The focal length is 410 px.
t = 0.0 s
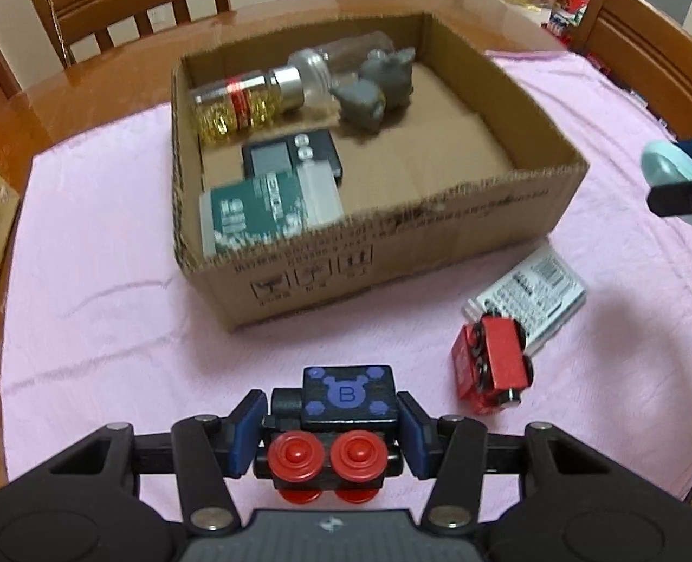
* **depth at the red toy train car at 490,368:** 18.9 cm
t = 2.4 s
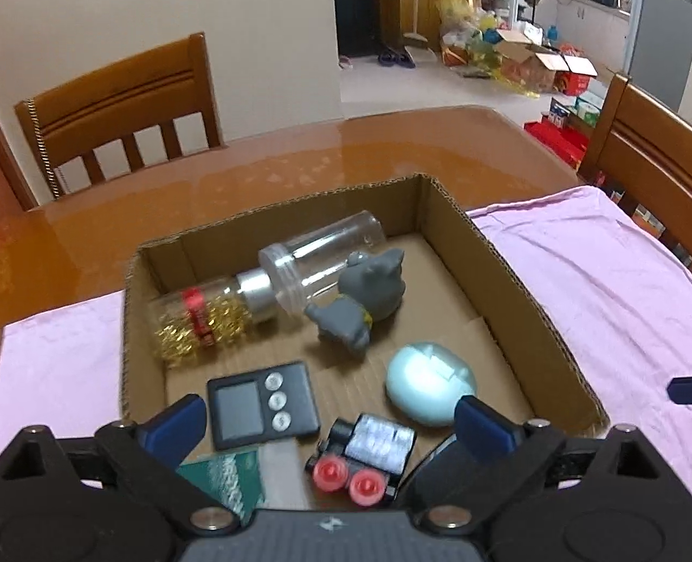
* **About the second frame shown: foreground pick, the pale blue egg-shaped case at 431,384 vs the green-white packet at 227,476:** the green-white packet
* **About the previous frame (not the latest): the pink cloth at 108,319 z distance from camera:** 25.0 cm
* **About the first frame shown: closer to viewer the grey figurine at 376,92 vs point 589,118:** the grey figurine at 376,92
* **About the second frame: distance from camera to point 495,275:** 26.6 cm
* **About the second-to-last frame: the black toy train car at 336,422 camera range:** 12.8 cm
